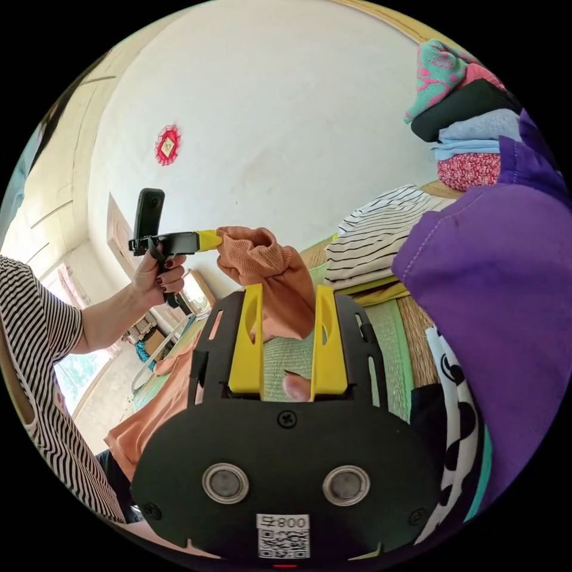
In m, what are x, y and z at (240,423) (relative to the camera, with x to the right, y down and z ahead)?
(-0.015, 0.043, 0.042)

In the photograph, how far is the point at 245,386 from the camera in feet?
0.195

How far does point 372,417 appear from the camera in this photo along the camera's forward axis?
4.3cm

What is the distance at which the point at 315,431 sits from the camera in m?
0.041

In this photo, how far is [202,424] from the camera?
0.131 ft

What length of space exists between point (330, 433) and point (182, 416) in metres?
0.050

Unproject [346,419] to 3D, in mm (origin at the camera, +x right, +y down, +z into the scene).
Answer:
(19, 43, 43)

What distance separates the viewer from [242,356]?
0.231 feet

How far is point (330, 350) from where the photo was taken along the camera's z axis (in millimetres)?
73

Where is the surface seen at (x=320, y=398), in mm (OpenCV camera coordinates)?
(13, 44, 58)

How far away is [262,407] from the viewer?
4.7 centimetres

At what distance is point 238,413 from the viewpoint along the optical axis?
4.5 cm

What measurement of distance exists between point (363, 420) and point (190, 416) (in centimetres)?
5.8

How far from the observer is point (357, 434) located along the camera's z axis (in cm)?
3.9
